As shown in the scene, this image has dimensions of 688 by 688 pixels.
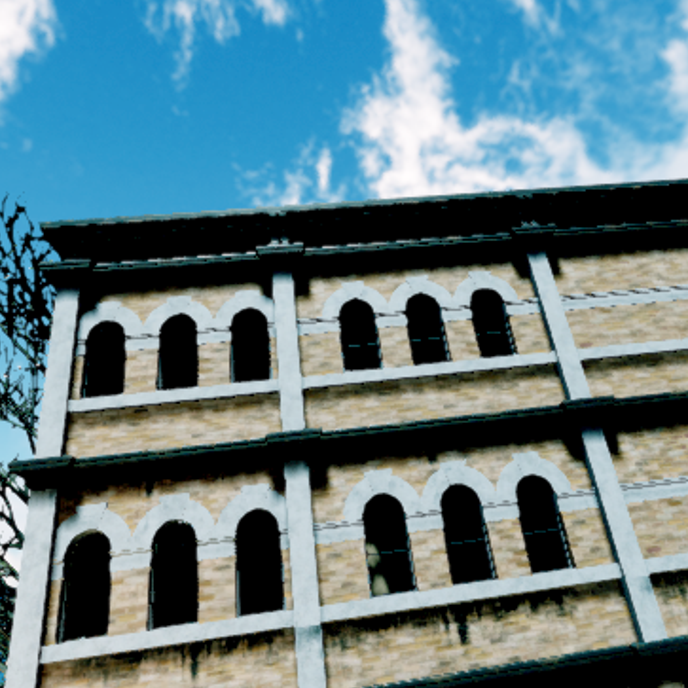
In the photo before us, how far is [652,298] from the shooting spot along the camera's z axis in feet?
29.7

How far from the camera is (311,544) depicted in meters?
7.39

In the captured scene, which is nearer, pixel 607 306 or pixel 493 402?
pixel 493 402

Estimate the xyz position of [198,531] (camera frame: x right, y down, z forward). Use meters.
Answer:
(-1.74, 2.22, 7.57)

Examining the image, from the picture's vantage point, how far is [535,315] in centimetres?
890

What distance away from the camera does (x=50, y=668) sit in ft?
22.9

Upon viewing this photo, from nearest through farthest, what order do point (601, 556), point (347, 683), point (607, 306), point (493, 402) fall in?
1. point (347, 683)
2. point (601, 556)
3. point (493, 402)
4. point (607, 306)

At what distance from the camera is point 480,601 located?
288 inches

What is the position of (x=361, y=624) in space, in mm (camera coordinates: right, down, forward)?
(204, 3176, 7197)

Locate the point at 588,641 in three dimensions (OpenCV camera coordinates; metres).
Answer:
(2.82, 3.40, 7.15)

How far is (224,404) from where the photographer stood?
8.24 m

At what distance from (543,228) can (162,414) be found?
20.2 feet

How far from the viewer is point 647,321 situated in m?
8.90

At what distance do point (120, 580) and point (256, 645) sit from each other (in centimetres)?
174

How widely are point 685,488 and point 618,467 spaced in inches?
34.1

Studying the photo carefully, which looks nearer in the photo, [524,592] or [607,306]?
[524,592]

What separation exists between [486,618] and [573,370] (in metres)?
3.40

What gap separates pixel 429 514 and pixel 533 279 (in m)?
3.83

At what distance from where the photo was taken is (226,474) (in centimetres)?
787

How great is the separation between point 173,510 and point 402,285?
436 centimetres

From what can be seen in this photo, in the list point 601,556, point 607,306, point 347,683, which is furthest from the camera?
point 607,306

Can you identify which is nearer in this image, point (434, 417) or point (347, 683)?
point (347, 683)

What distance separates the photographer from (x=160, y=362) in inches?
340
